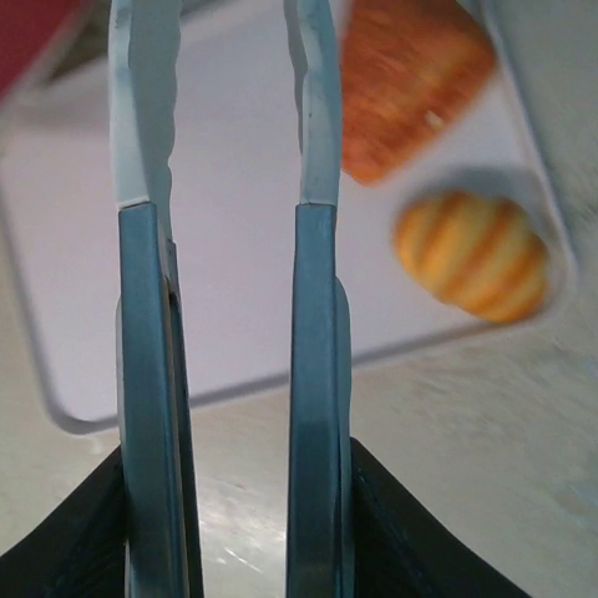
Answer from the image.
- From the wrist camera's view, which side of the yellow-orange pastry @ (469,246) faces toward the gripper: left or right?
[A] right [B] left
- B
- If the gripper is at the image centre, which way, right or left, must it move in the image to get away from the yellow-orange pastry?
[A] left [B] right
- A
